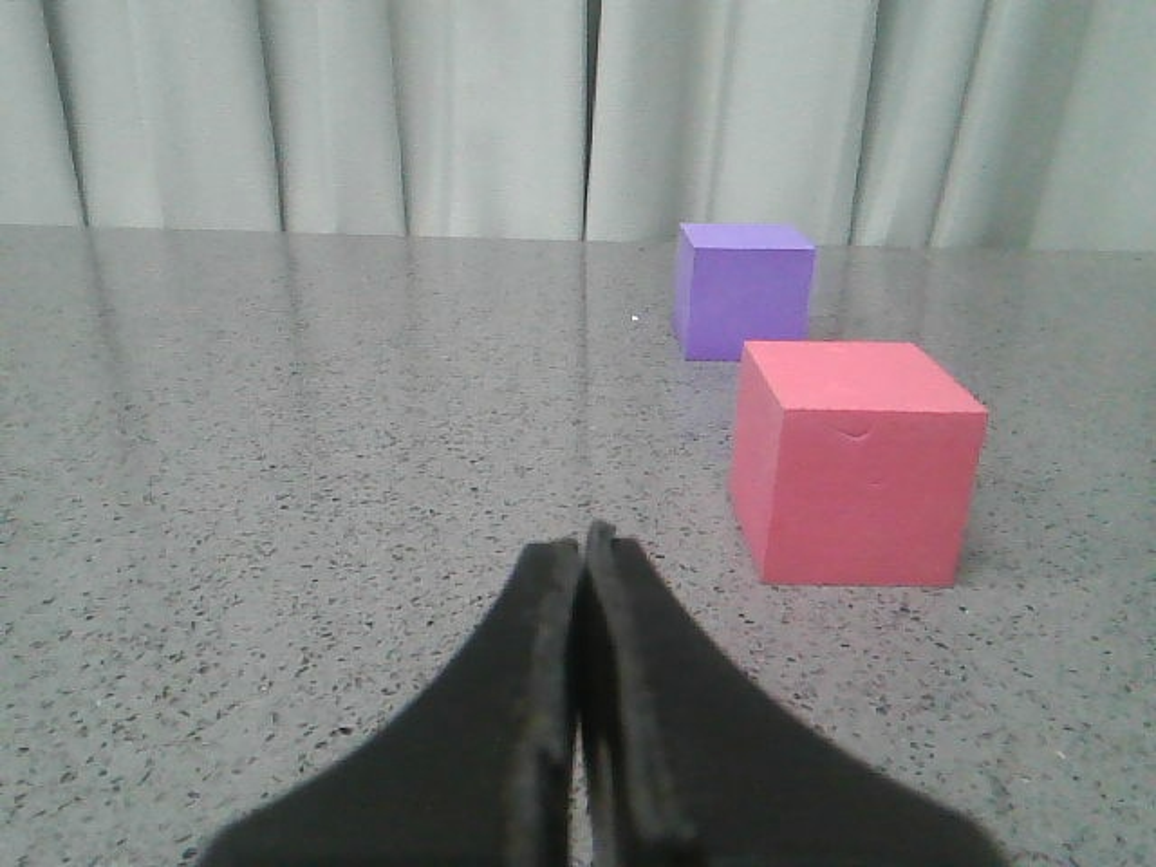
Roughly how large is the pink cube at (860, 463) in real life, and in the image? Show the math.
True span ≈ 7.8 cm
Edge pixels: (734, 460), (974, 466)
Span in pixels = √((974 − 734)² + (466 − 460)²) = 240 px
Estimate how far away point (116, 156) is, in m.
0.687
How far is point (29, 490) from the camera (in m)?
0.324
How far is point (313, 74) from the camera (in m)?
0.667
